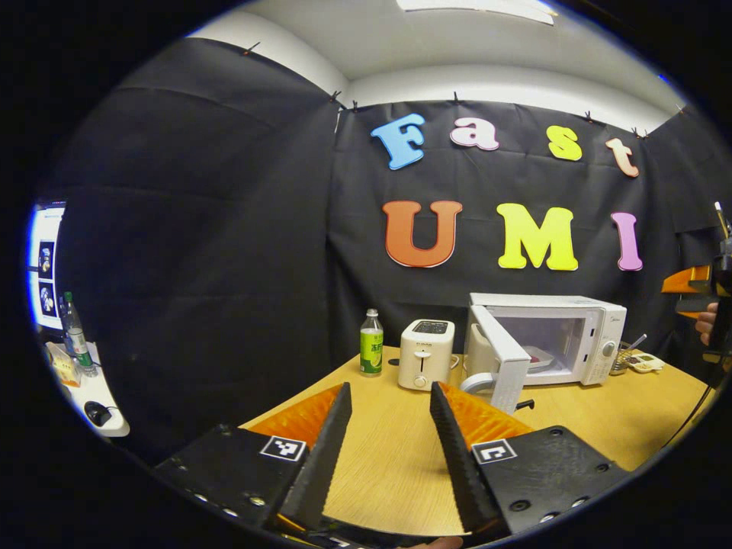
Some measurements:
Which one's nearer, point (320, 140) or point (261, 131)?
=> Point (261, 131) sits closer.
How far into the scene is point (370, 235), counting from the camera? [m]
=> 0.903 metres.
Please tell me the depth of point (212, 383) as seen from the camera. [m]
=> 0.557 metres, roughly.
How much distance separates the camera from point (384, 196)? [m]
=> It's 0.922 metres away.
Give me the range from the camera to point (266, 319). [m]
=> The depth is 0.722 metres.
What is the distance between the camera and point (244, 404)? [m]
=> It's roughly 0.621 metres from the lens.
